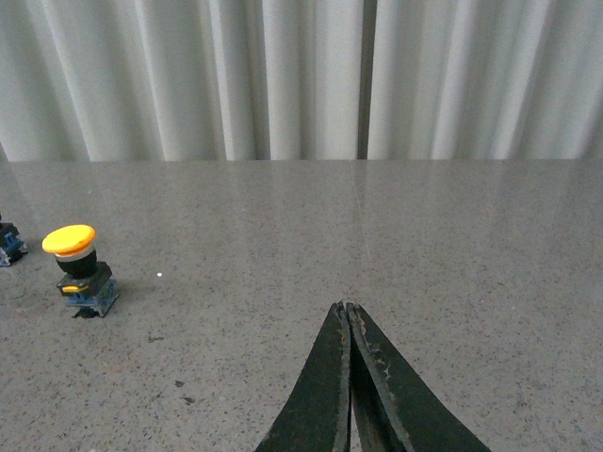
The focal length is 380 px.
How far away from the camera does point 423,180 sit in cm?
59.3

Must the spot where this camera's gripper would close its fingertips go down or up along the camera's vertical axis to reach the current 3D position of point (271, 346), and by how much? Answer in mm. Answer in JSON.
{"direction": "down", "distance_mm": 70}

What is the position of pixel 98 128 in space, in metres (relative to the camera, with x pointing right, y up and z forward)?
(-0.373, 0.187, 0.683)

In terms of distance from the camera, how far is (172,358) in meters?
0.29

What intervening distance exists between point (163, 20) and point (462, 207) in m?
0.54

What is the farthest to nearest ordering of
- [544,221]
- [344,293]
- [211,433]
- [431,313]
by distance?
[544,221]
[344,293]
[431,313]
[211,433]

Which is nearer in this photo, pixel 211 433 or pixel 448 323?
pixel 211 433

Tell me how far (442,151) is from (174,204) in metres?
0.48

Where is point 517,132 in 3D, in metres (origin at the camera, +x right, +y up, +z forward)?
(0.385, 0.176, 0.664)

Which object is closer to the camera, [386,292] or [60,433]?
[60,433]

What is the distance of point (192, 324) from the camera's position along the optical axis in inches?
12.69

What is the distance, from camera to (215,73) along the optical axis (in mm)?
658

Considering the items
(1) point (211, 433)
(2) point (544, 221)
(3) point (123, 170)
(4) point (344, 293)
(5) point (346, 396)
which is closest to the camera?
(5) point (346, 396)

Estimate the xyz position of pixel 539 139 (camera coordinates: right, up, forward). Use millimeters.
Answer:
(439, 168, 687)

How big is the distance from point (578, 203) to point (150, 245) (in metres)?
0.57

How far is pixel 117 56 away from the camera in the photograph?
64.9 cm

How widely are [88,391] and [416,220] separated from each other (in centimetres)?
38.7

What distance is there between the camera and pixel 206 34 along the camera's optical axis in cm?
63.0

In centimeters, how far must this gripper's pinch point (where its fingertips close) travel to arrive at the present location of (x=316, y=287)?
26.5

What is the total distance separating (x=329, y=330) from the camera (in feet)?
0.28

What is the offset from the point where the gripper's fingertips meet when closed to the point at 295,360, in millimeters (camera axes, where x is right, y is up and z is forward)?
(-13, -77, 188)

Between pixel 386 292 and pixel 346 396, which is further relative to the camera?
pixel 386 292

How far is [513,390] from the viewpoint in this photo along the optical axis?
10.33 inches

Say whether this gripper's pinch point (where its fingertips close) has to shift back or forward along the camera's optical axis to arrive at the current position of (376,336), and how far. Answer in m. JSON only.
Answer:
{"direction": "back", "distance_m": 0.018}

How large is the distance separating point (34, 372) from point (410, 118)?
65.3 cm

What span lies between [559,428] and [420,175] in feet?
1.41

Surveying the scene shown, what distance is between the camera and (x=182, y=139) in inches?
27.42
